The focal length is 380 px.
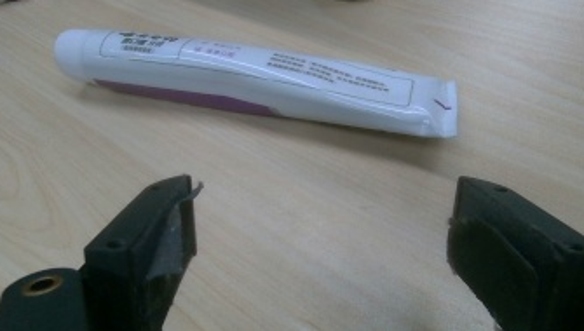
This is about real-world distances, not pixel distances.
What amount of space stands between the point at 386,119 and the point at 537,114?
0.07 metres

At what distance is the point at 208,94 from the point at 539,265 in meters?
0.15

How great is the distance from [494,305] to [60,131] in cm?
20.9

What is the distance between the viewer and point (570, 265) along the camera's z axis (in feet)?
0.20

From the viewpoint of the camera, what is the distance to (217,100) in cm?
18.2

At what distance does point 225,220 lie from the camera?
0.15 metres

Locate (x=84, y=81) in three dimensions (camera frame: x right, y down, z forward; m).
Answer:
(-0.111, -0.045, 0.201)

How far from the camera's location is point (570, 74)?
177mm

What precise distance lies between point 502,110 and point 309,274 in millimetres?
113

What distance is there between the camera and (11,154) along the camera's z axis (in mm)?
193

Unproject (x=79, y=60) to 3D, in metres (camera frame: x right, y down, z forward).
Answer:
(-0.108, -0.053, 0.190)

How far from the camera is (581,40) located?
0.616ft

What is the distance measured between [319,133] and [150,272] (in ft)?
0.39

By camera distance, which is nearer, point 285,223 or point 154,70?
point 285,223

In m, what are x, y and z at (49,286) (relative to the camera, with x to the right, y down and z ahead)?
(-0.042, 0.021, 0.064)

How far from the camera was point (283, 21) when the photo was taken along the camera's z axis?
0.747 ft

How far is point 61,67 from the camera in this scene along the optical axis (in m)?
0.20

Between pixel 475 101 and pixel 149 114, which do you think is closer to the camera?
pixel 475 101

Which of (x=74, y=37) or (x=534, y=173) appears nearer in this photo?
(x=534, y=173)

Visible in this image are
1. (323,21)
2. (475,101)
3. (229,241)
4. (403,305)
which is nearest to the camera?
(403,305)

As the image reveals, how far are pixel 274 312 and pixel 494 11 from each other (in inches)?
7.69

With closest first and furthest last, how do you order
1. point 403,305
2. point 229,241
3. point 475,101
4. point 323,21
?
point 403,305 → point 229,241 → point 475,101 → point 323,21

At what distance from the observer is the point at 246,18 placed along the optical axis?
0.770 ft
